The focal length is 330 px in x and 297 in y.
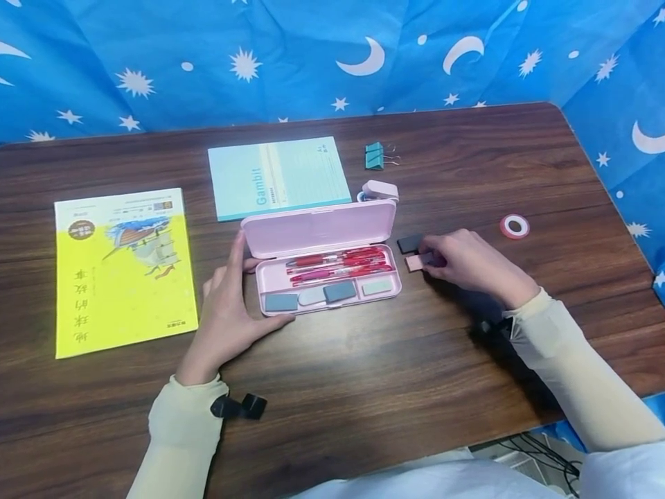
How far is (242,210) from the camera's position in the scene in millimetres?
522

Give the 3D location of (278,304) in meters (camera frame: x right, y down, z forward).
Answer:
(-0.075, 0.086, 0.473)

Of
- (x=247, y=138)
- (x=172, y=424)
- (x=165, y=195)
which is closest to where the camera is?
(x=172, y=424)

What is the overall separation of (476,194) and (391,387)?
0.377 metres

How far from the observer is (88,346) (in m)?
0.441

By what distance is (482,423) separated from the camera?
43.4cm

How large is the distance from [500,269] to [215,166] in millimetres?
459

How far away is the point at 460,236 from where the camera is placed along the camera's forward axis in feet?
1.395

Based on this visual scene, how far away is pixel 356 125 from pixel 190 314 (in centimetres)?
44.8

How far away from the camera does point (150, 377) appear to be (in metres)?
0.435

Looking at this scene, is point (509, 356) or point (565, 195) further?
point (565, 195)

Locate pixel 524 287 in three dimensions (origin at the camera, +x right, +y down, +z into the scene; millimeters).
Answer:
(227, 50, 380)

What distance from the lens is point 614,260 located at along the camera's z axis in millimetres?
528

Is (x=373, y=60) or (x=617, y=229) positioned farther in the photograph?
(x=617, y=229)

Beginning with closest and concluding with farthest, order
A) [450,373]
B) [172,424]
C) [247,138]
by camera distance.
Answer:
1. [172,424]
2. [450,373]
3. [247,138]

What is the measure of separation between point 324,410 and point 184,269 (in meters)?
0.285

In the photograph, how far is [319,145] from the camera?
22.64 inches

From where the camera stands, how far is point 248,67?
0.484 meters

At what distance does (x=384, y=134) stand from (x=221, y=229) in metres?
0.343

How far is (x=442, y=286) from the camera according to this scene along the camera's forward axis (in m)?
0.497

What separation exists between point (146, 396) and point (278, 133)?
0.479m

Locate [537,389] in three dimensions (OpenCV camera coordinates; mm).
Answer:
(287, 218, 450)

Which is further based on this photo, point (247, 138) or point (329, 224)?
point (247, 138)
